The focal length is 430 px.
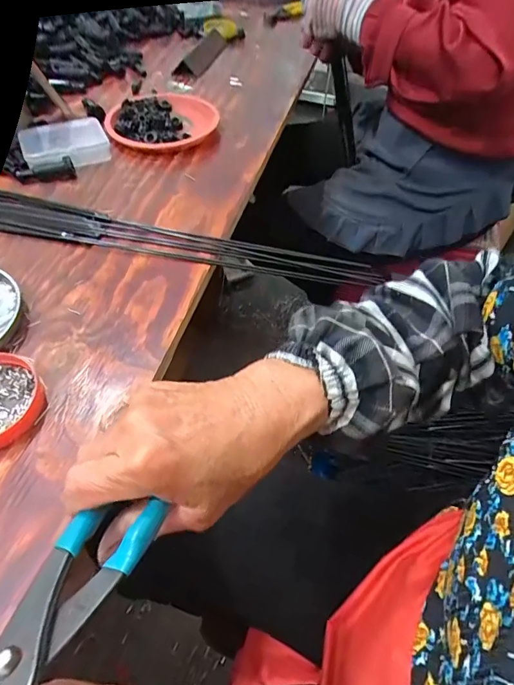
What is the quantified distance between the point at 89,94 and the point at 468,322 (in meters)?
0.708

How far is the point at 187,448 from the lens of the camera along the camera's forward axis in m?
0.207

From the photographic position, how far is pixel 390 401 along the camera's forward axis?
0.249 m

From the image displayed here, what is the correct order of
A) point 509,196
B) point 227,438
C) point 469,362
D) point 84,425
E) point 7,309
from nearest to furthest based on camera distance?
1. point 227,438
2. point 469,362
3. point 84,425
4. point 7,309
5. point 509,196

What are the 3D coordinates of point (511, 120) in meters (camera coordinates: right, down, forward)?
(0.357, -0.312, 0.602)

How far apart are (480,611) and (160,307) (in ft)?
1.068

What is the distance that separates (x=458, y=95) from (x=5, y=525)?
0.657 metres

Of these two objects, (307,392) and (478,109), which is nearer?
(307,392)

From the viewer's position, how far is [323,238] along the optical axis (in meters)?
0.823

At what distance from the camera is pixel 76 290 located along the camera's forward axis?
41.7 centimetres

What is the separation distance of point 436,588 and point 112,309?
1.123 feet

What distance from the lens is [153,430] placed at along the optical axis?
0.207 metres

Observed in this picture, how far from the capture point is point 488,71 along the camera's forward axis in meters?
0.495

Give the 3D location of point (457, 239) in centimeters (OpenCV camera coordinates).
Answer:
(36.5, -18.8, 78.2)

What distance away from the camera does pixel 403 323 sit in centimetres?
28.6

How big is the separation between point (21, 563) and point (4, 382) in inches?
5.67

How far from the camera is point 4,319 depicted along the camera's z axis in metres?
0.380

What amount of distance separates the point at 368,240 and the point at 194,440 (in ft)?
2.253

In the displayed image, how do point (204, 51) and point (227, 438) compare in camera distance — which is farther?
point (204, 51)

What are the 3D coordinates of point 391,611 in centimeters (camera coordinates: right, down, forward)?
(10.1, 20.2, 32.3)

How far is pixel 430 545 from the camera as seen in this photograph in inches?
13.71

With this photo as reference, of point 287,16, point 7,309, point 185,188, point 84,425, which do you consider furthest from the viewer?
point 287,16

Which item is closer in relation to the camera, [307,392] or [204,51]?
[307,392]
